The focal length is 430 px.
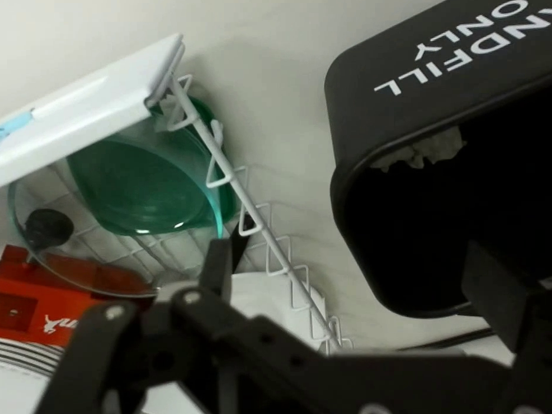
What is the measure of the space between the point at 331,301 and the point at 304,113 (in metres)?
0.235

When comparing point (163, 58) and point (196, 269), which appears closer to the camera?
point (163, 58)

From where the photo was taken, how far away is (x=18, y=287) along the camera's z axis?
0.371 metres

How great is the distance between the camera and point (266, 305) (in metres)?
0.455

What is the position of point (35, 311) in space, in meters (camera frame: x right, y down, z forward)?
(-0.222, 0.097, 0.394)

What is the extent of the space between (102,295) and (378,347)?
0.338 metres

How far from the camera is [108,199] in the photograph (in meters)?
0.378

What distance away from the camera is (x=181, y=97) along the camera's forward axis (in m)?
0.238

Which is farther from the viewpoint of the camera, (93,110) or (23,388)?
(23,388)

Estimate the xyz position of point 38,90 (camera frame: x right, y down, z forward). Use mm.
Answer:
(-186, -91, 335)

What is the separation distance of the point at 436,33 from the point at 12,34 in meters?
0.289

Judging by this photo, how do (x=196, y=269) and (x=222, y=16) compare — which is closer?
(x=222, y=16)

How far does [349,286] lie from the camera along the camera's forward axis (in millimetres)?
476

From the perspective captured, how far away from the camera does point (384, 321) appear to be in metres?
0.514

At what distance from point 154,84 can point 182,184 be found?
0.172 metres

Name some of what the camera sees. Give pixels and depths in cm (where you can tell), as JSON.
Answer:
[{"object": "crumpled whitish wad", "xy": [427, 150], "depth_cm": 34.4}, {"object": "green container", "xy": [144, 181], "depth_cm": 37.1}, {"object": "bin", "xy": [409, 106]}]

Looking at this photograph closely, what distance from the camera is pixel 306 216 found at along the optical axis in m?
0.415

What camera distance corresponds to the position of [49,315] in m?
0.400
